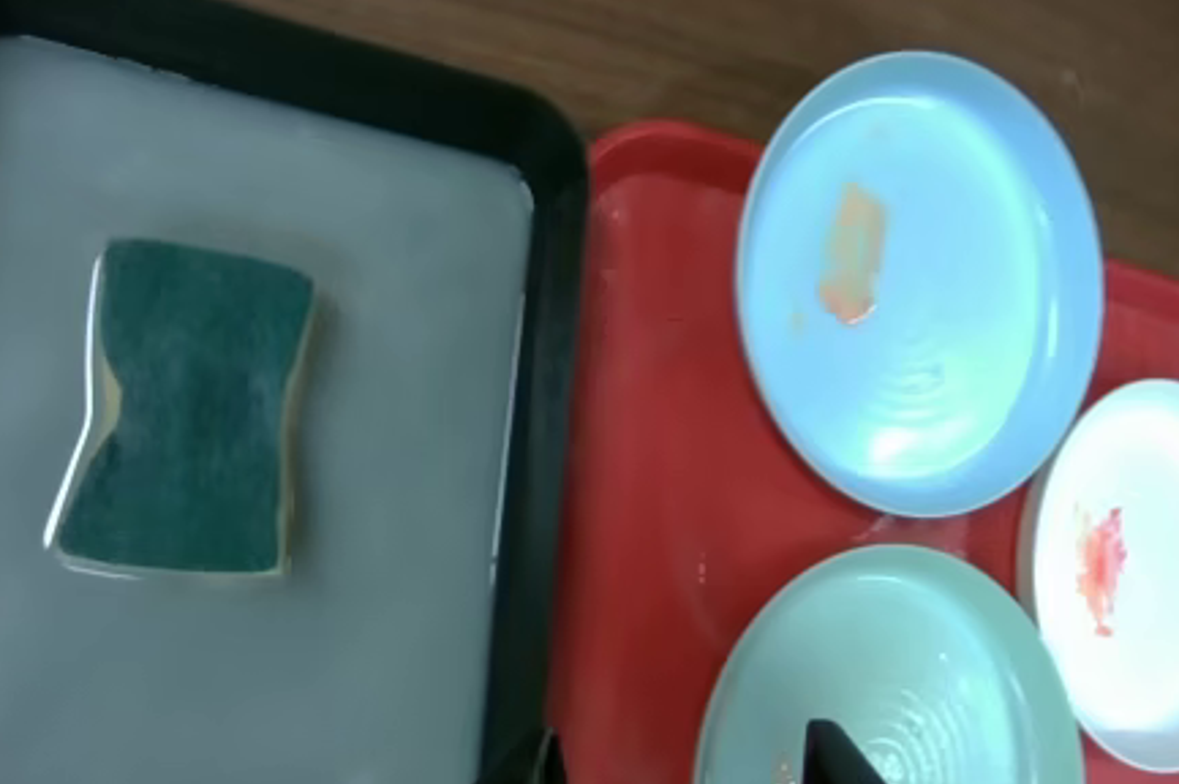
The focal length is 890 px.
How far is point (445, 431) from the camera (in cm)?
29.6
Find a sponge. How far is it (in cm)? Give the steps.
Location: (172, 504)
Endpoints: (162, 571), (215, 252)
Span in the image = sqrt((215 - 162)^2 + (571 - 252)^2) = 323 px
Physical span: about 8.9 cm
Distance = focal length * physical span / span in the image = 890 * 8.9 / 323 = 24.5 cm
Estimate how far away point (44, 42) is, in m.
0.255
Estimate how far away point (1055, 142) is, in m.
0.372
